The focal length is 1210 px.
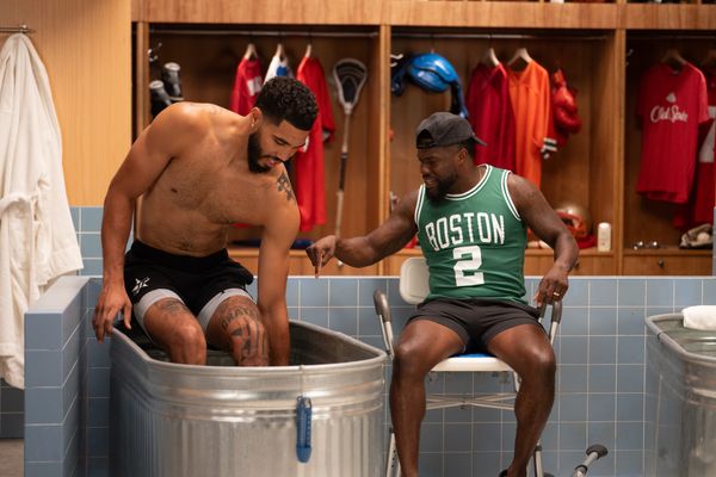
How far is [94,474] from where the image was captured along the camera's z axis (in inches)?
166

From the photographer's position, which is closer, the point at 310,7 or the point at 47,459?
the point at 47,459

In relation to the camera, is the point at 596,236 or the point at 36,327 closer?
the point at 36,327

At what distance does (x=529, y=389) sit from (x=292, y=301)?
0.93m

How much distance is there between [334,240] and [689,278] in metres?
1.30

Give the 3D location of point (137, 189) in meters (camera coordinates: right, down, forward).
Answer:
(-0.66, -0.15, 3.59)

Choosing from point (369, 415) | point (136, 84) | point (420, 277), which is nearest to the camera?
point (369, 415)

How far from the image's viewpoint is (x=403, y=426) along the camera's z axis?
12.1 ft

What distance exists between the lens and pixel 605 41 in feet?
21.6

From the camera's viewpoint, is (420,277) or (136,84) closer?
(420,277)

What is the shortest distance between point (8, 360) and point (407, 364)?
1592 mm

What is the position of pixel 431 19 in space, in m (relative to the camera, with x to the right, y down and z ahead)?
(0.38, -1.14, 6.27)

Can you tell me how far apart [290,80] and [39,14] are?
160 cm

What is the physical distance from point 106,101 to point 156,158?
1190 mm

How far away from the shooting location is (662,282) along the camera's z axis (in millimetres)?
4297

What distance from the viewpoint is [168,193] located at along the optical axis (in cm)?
365

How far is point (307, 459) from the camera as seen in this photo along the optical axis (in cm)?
303

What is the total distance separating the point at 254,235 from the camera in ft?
22.5

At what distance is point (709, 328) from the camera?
4.02 m

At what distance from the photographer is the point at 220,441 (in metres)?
2.99

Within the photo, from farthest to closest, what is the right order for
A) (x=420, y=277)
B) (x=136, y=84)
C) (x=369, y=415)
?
1. (x=136, y=84)
2. (x=420, y=277)
3. (x=369, y=415)

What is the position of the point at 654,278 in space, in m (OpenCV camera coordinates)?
(1.06, 0.14, 4.30)

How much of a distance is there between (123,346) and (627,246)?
13.6 feet
